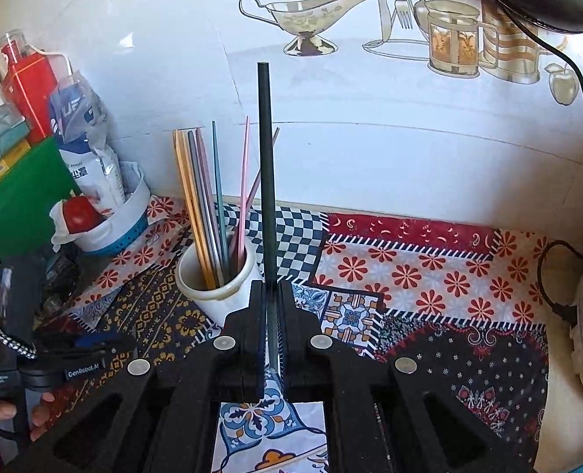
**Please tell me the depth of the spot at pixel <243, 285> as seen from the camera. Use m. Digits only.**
0.261

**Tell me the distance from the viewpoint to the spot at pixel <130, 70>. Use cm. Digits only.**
29.2

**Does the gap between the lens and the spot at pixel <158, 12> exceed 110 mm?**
Yes.

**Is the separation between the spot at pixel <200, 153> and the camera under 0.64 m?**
Yes.

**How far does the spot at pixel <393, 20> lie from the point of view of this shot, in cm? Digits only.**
17.5

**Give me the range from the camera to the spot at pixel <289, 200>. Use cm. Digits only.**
39.8

